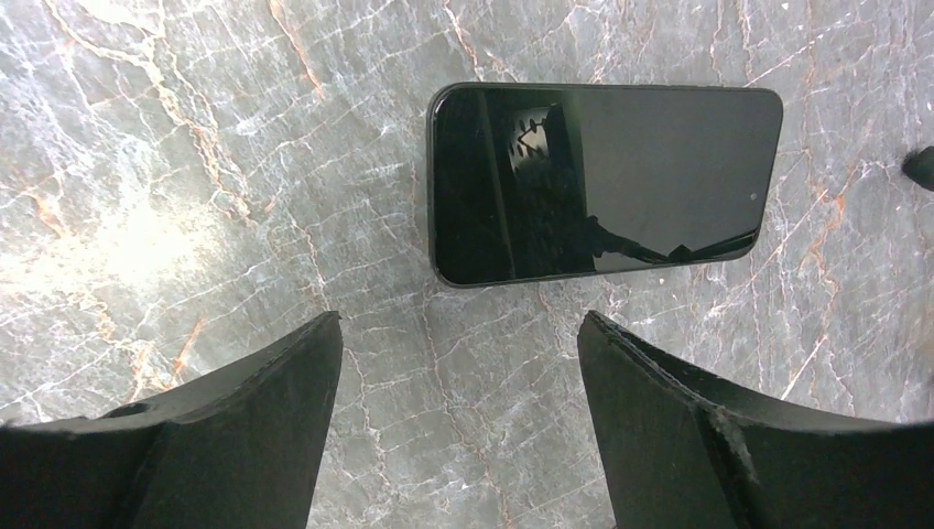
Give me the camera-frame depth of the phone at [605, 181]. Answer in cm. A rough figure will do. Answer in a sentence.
In this image, the depth of the phone at [605, 181] is roughly 18 centimeters.

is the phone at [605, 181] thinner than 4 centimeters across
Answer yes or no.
no

